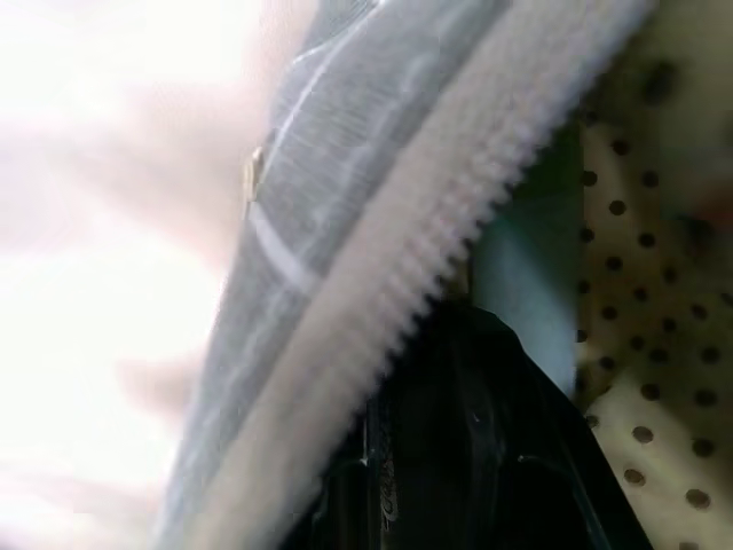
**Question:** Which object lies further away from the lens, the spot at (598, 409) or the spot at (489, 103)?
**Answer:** the spot at (598, 409)

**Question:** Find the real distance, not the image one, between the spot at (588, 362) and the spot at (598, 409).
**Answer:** approximately 10 millimetres

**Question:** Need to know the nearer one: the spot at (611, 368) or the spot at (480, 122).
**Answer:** the spot at (480, 122)

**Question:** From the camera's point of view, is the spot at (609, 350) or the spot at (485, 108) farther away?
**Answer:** the spot at (609, 350)

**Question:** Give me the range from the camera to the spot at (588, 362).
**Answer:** approximately 96 millimetres

